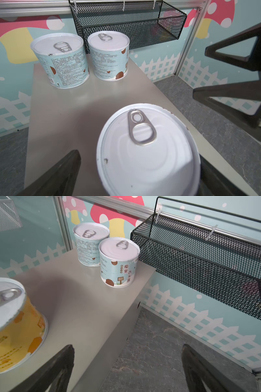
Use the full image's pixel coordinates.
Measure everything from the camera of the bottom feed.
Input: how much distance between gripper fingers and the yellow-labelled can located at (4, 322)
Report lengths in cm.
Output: 10.7
